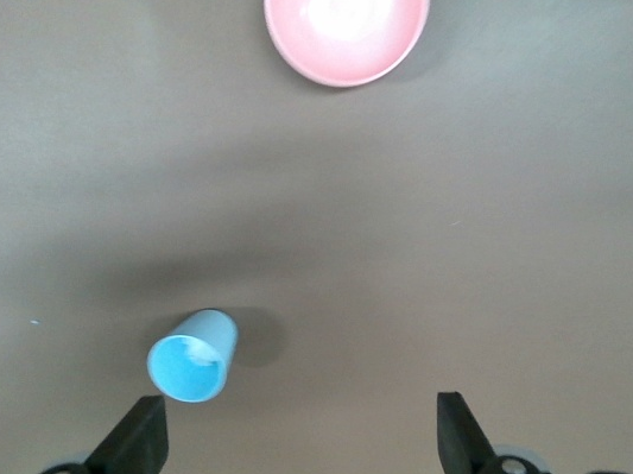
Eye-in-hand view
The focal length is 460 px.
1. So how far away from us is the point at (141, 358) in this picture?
Approx. 57.0cm
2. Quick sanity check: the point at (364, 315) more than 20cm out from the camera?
Yes
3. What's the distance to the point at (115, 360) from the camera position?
Approx. 57.6cm
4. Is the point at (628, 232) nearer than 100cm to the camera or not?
Yes
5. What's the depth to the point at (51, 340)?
Approx. 57.9cm
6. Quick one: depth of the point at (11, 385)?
Approx. 60.9cm
